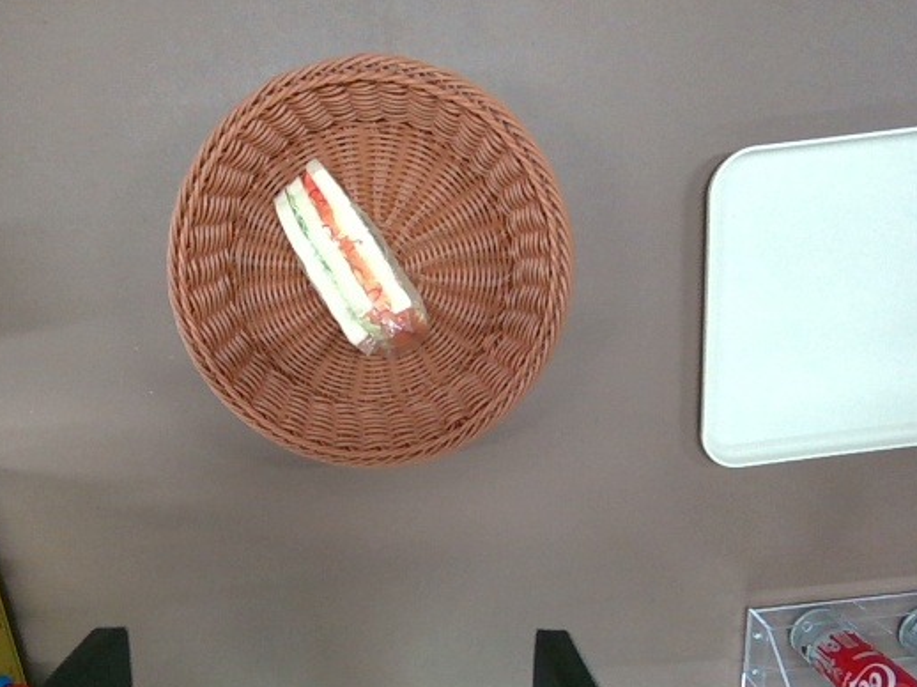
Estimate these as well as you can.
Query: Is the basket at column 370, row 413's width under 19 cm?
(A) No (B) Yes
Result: A
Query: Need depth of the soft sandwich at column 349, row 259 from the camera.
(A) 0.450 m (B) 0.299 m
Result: A
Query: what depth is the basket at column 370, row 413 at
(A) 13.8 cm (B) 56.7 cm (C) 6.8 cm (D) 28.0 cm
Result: B
